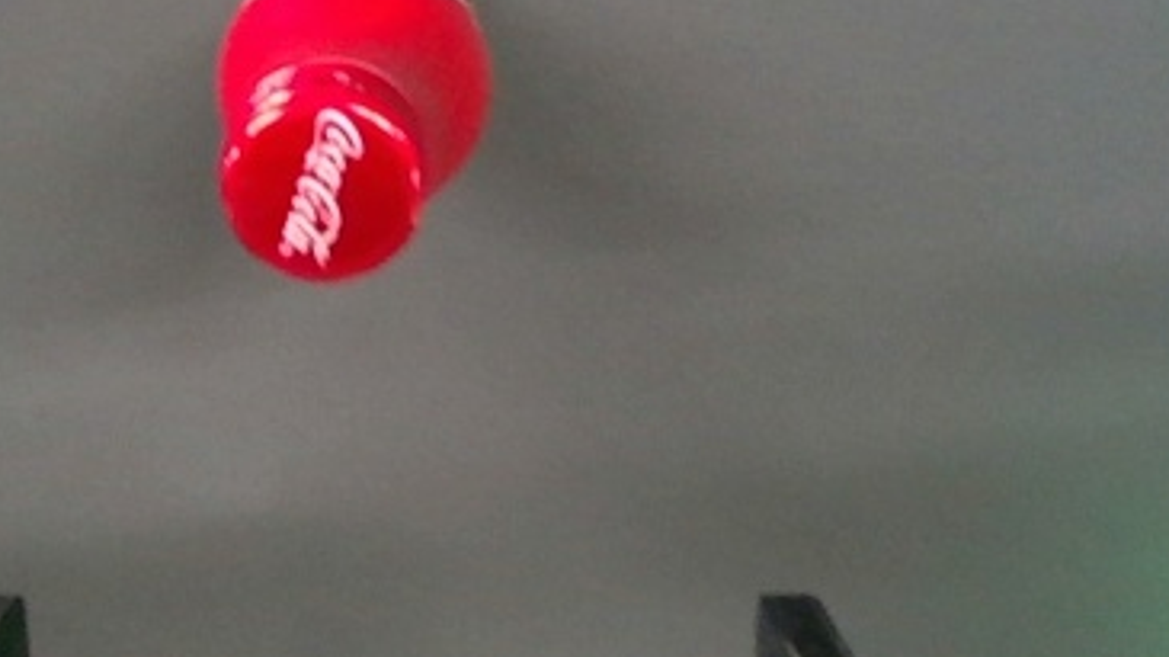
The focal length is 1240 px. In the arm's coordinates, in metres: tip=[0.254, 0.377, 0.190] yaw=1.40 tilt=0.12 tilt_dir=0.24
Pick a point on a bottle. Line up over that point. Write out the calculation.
Bottle: at (347, 136)
Going straight down, the gripper lands at: (390, 214)
Gap right in the image ≈ -0.004 m
Gap up in the image ≈ 0.053 m
Image right, in the arm's axes = (cos(yaw), sin(yaw)) = (cos(1.40), sin(1.40)) = (0.170, 0.985)
Image up, in the arm's axes = (-sin(yaw), cos(yaw)) = (-0.985, 0.170)
Move = gap right × image right + gap up × image up = -0.004 × (0.170, 0.985) + 0.053 × (-0.985, 0.170) = (-0.053, 0.005) m
Target = tip + move = (0.254, 0.377) + (-0.053, 0.005) = (0.201, 0.382) m
Length of the move = √((-0.053)² + 0.005²) = 0.053 m
Lined up before the move (within 0.02 m)? 0.053 ≥ 0.02, so no
